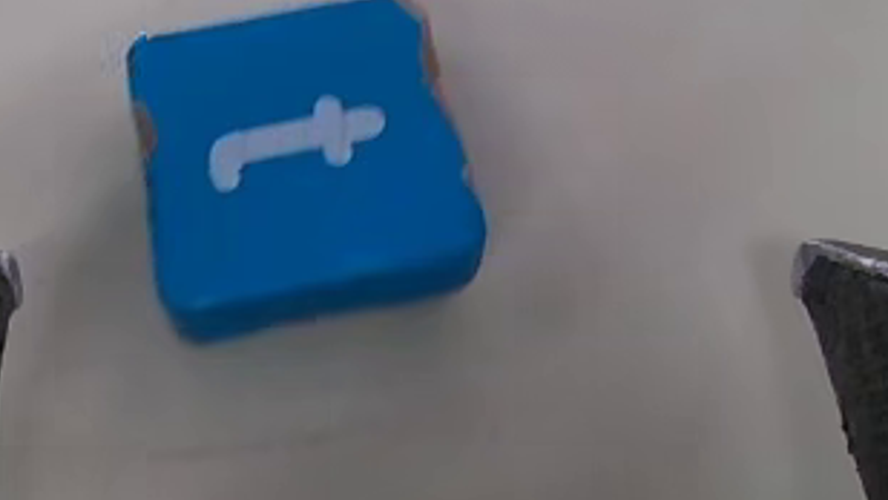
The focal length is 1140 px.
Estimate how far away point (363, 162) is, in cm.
10.8
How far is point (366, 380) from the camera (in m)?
0.11
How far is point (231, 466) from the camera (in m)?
0.10
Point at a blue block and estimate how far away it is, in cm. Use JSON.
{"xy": [308, 179], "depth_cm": 10.7}
